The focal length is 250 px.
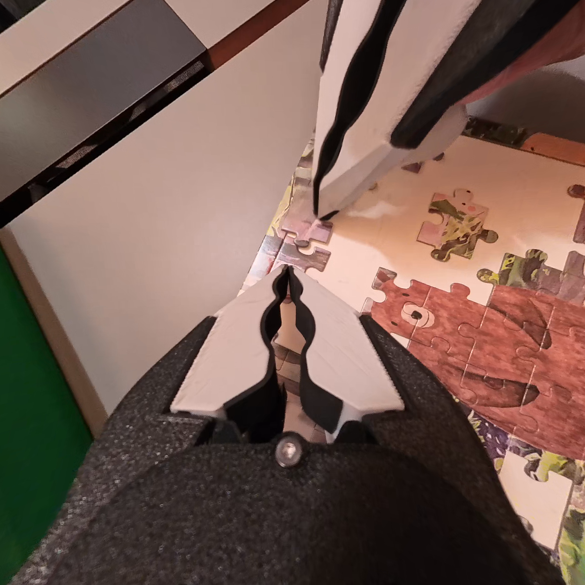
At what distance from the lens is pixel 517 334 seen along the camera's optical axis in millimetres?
136

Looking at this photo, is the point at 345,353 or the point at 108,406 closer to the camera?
the point at 345,353

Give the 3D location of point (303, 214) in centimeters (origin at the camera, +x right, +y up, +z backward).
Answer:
(0.8, 5.1, -16.3)

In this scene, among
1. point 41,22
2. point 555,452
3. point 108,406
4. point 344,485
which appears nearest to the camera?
point 344,485

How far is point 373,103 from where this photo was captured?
92 mm

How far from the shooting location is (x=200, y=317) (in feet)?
0.524

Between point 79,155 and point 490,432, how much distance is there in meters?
0.339

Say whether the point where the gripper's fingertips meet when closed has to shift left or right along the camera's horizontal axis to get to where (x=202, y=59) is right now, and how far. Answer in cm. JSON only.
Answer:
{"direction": "left", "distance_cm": 7.2}

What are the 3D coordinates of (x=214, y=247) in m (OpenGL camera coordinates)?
(-0.053, 0.031, -0.167)

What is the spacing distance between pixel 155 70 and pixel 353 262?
0.729 ft

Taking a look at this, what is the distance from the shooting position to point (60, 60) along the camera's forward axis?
0.692ft

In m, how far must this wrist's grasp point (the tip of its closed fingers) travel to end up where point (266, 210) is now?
0.047

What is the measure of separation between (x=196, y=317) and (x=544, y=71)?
0.912 feet

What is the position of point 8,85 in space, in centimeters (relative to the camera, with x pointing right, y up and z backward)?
(-24.7, 17.9, -21.3)

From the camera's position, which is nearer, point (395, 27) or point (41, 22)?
point (395, 27)

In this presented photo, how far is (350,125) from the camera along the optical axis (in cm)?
10.3

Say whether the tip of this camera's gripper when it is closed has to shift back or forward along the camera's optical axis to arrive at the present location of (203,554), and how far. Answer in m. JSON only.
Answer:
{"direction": "back", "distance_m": 0.114}

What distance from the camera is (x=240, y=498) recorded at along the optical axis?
1.76 inches

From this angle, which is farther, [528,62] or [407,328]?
[407,328]

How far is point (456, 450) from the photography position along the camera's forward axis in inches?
2.19

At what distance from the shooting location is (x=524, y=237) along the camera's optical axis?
0.473ft

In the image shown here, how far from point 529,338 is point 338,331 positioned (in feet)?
0.406

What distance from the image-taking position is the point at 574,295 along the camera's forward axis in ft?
0.447

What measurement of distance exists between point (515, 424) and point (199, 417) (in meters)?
0.161

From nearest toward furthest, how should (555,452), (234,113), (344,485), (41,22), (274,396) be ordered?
(344,485) < (274,396) < (555,452) < (234,113) < (41,22)

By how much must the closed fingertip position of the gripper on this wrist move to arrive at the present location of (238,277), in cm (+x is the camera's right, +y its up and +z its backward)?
(-3.6, -0.5, -0.9)

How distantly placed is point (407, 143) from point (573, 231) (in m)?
0.132
